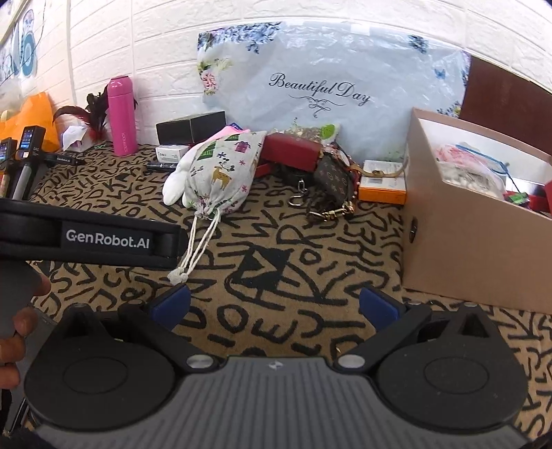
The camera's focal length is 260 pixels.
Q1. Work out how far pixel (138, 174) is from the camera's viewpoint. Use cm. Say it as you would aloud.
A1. forty-one centimetres

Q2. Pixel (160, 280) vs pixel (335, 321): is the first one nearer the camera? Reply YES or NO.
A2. NO

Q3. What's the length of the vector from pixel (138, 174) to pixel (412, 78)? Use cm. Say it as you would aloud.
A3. forty-nine centimetres

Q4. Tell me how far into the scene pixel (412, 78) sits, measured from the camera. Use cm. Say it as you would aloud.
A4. thirty-one centimetres

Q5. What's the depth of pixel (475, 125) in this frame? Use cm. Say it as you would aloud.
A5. thirty centimetres

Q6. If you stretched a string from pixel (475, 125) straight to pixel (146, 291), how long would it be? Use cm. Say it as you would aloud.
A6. fifty-one centimetres

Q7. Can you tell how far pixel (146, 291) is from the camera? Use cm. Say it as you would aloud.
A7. twenty-two centimetres

